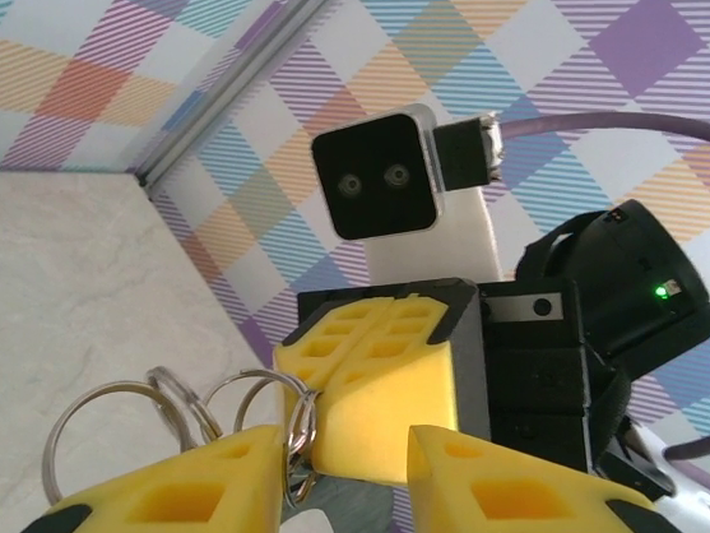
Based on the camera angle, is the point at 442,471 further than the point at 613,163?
No

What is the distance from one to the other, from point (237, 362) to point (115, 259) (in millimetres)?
216

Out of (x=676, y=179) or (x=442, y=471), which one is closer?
(x=442, y=471)

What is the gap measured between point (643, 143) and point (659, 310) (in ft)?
1.568

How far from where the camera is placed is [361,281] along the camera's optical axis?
757mm

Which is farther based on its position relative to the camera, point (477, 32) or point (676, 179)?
point (477, 32)

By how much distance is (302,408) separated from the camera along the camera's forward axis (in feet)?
0.348

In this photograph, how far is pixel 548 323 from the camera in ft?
0.562

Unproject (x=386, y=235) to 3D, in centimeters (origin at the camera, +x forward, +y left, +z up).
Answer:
(18.7, -1.2, 1.2)

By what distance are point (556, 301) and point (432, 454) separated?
0.111 meters

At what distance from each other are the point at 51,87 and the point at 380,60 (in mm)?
414

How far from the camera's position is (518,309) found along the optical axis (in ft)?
0.576

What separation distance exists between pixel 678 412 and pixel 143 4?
0.807m

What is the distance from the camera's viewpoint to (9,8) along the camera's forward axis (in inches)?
17.29

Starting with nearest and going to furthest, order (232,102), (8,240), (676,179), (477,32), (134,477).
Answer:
(134,477), (8,240), (676,179), (477,32), (232,102)

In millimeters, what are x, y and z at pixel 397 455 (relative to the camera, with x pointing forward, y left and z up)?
(110, -9, -42)

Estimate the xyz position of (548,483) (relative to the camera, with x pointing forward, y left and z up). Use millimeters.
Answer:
(70, -27, -30)

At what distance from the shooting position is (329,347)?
0.139m

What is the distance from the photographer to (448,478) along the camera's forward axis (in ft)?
0.231

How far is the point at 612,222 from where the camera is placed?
0.760 ft

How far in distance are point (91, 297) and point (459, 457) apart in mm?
593

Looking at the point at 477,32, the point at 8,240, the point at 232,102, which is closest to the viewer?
the point at 8,240

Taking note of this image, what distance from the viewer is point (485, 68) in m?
0.653
